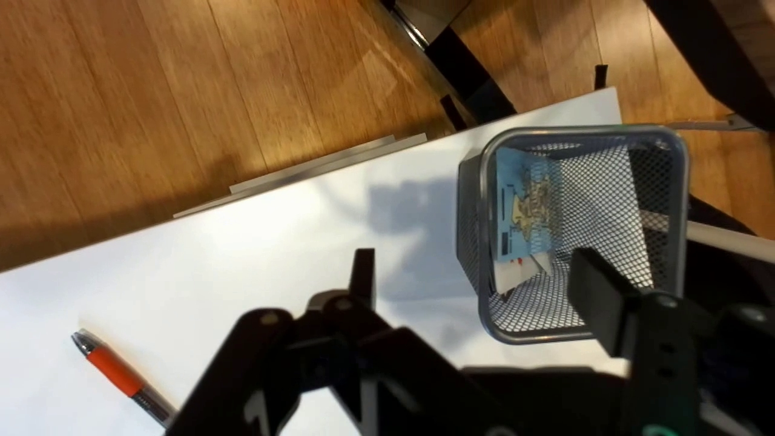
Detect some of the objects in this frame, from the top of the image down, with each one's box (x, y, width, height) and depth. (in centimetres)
black mesh basket: [457, 125, 231, 218], 24.7 cm
blue card: [496, 148, 56, 114], 24.0 cm
white paper piece: [532, 252, 20, 24], 27.1 cm
white paper piece: [493, 256, 47, 38], 23.4 cm
red pen: [71, 329, 105, 99], 29.0 cm

